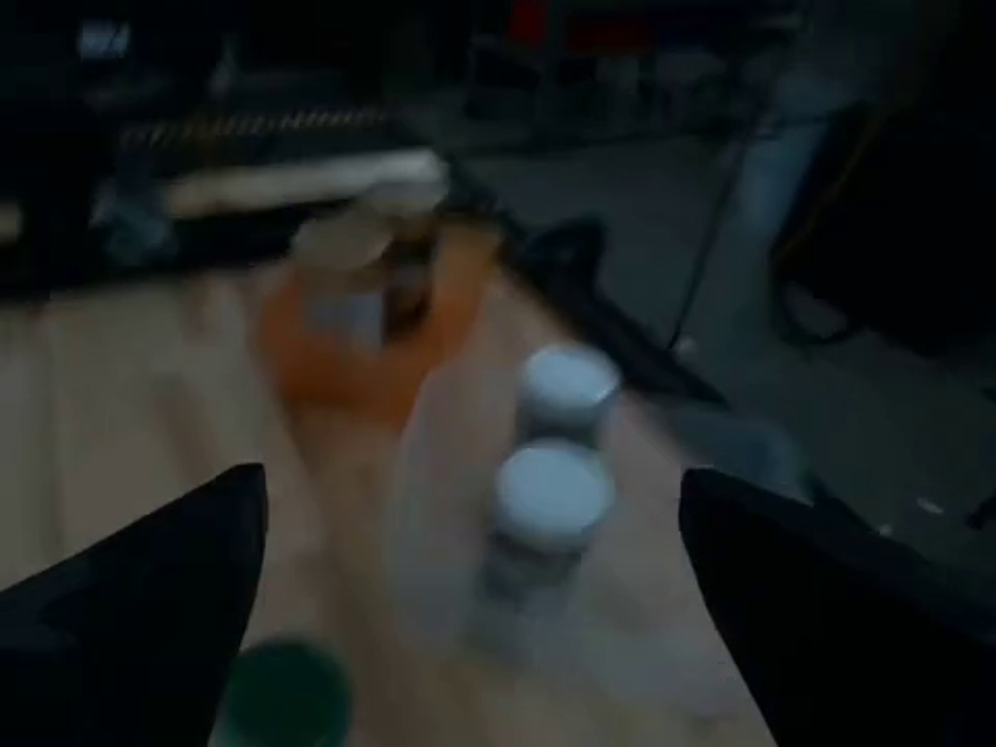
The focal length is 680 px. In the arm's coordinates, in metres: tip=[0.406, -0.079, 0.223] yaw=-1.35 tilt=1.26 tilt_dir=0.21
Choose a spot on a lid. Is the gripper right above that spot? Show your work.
Lid: at (555, 484)
Spot straight below the gripper: below the picture
Offset right in the picture ≈ 0.049 m
Offset up in the picture ≈ 0.115 m
Picture right, in the arm's axes = (cos(yaw), sin(yaw)) = (cos(-1.35), sin(-1.35)) = (0.219, -0.976)
Picture up, in the arm's axes = (-sin(yaw), cos(yaw)) = (0.976, 0.219)
Move = offset right × picture right + offset up × picture up = 0.049 × (0.219, -0.976) + 0.115 × (0.976, 0.219) = (0.123, -0.023) m
Goal = tip + move = (0.406, -0.079) + (0.123, -0.023) = (0.529, -0.102) m
Distance to move = √(0.123² + (-0.023)²) = 0.125 m
Lined up (within 0.02 m)? 0.125 ≥ 0.02, so no
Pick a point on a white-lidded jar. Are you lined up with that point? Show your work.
White-lidded jar: at (569, 384)
Spot straight below the gripper: below the picture
Offset right in the picture ≈ 0.066 m
Offset up in the picture ≈ 0.180 m
Picture right, in the arm's axes = (cos(yaw), sin(yaw)) = (cos(-1.35), sin(-1.35)) = (0.219, -0.976)
Picture up, in the arm's axes = (-sin(yaw), cos(yaw)) = (0.976, 0.219)
Move = offset right × picture right + offset up × picture up = 0.066 × (0.219, -0.976) + 0.180 × (0.976, 0.219) = (0.190, -0.025) m
Goal = tip + move = (0.406, -0.079) + (0.190, -0.025) = (0.596, -0.104) m
Distance to move = √(0.190² + (-0.025)²) = 0.192 m
Lined up (within 0.02 m)? 0.192 ≥ 0.02, so no
